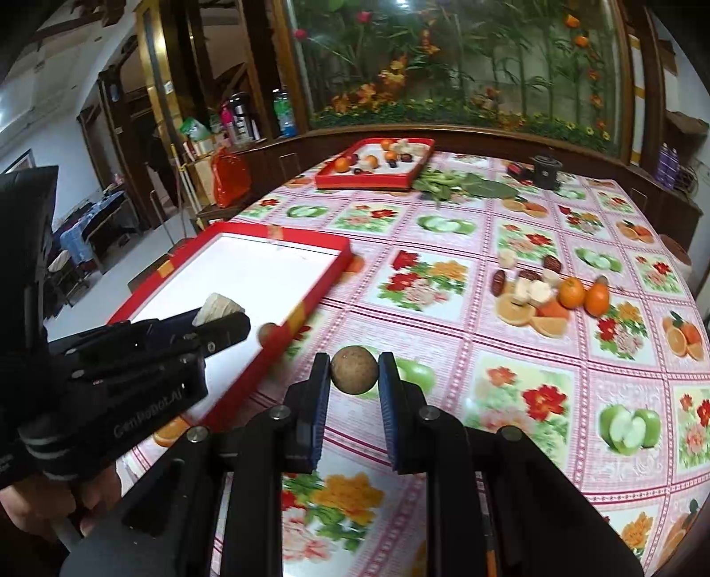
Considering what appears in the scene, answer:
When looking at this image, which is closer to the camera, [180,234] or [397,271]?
[397,271]

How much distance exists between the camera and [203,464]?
2.04 inches

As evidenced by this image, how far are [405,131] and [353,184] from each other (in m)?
0.791

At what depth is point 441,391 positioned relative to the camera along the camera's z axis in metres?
0.167

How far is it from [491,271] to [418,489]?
0.206 m

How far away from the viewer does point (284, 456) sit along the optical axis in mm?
65

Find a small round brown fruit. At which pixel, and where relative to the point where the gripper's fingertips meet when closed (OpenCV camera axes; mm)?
(353, 370), offset (0, -5, -22)

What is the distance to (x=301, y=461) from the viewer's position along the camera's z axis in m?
0.064

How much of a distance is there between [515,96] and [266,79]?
3.939ft

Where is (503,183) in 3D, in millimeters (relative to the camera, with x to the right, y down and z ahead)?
(266, -191, 399)

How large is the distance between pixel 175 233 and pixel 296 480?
280.8cm

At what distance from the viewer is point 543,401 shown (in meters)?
0.142

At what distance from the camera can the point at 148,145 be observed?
224.1 cm

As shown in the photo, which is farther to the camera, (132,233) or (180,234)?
(132,233)

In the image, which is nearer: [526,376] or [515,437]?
[515,437]

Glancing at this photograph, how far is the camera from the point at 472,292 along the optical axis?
22.9 cm

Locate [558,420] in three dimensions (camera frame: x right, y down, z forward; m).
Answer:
(0.138, 0.085, 0.128)

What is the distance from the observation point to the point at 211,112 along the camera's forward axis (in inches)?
55.09
